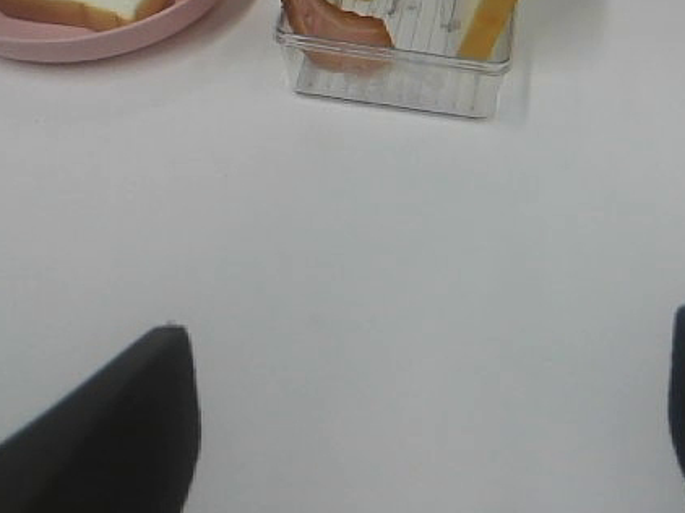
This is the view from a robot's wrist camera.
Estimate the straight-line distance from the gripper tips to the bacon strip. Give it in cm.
approx 36.4 cm
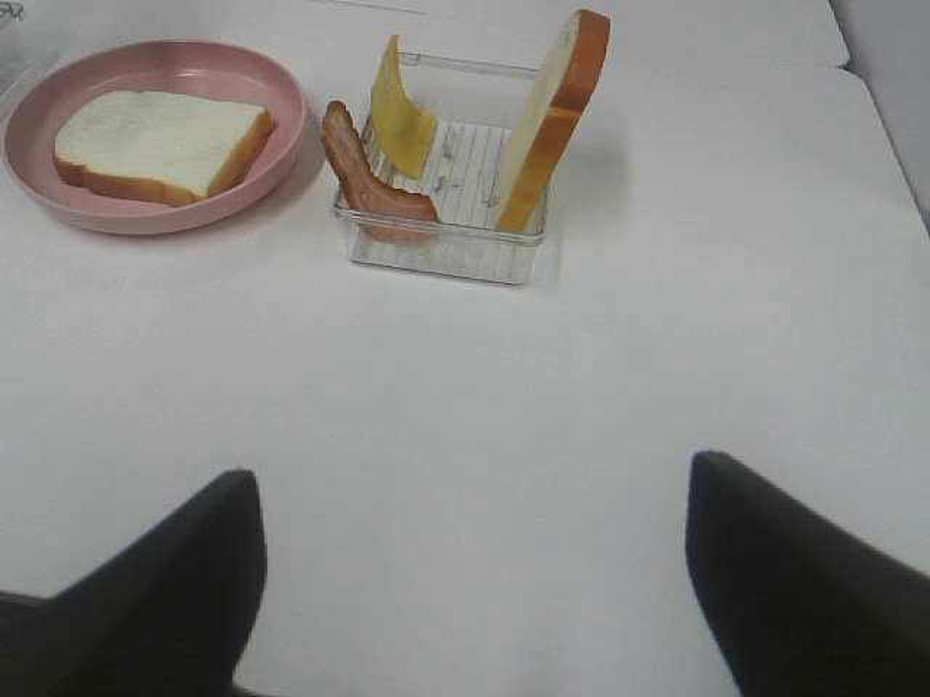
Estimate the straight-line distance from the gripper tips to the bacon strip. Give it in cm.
approx 36.5 cm
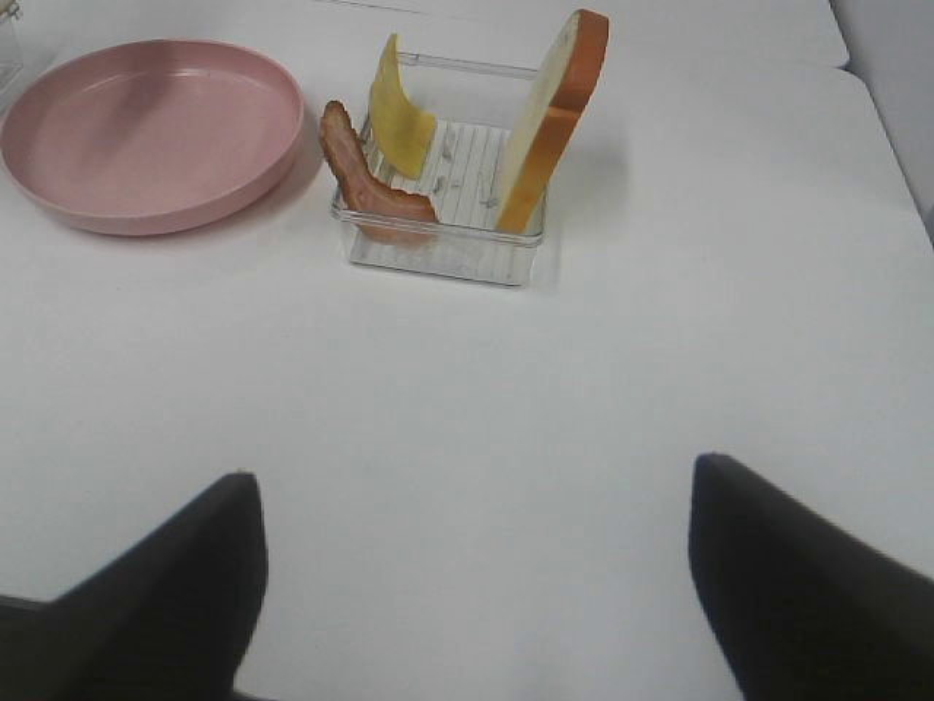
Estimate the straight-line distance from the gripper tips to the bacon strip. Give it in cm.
approx 36.5 cm
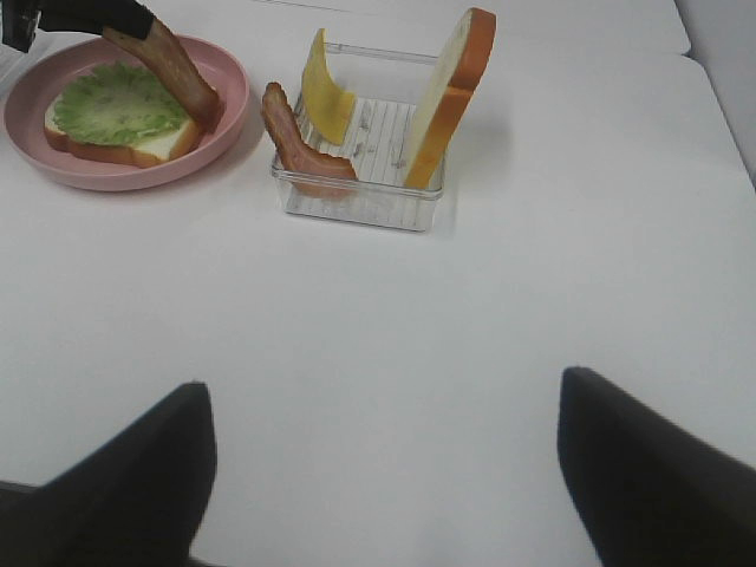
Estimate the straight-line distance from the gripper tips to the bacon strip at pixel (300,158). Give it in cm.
approx 36.5 cm
